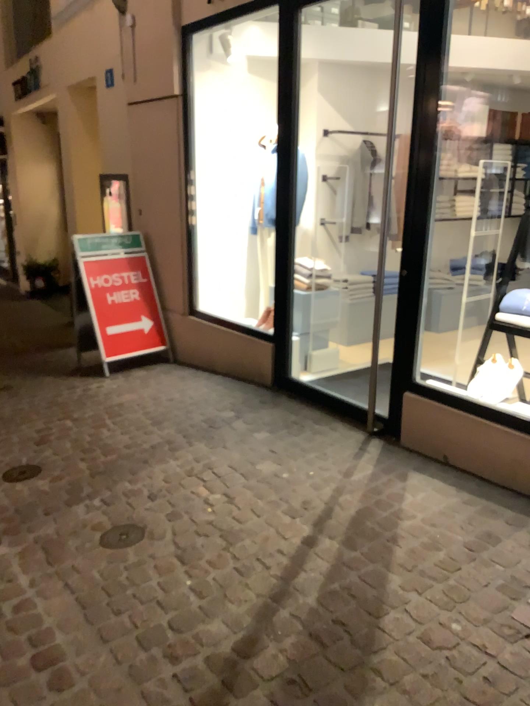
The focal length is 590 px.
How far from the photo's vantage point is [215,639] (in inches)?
74.9

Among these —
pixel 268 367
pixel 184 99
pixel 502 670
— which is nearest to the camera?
pixel 502 670

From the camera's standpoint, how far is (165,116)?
485cm

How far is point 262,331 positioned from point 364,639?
2.75m

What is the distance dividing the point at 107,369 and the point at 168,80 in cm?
241

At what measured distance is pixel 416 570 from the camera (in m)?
2.22

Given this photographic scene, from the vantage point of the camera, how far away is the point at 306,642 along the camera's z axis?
1877mm

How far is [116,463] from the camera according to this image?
10.6 ft

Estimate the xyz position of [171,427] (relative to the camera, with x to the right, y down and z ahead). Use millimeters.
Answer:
(-577, 512, 3684)

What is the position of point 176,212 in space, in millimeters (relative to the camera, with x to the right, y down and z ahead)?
(-714, -1088, 4844)

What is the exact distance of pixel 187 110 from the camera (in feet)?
15.1

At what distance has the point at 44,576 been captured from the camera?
227 cm

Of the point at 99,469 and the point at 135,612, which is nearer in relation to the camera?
the point at 135,612

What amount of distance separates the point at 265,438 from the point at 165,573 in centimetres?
131

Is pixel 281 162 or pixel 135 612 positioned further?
pixel 281 162

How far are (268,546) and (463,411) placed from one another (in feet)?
4.08

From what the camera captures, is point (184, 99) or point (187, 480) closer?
point (187, 480)

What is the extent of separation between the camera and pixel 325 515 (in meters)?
2.62

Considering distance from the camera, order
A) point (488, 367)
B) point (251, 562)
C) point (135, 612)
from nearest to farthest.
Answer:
1. point (135, 612)
2. point (251, 562)
3. point (488, 367)

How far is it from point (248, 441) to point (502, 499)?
4.58 ft

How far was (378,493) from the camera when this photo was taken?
2.79 metres

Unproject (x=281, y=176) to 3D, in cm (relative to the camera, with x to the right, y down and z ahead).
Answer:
(11, -109, 382)

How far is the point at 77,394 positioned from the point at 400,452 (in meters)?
2.44
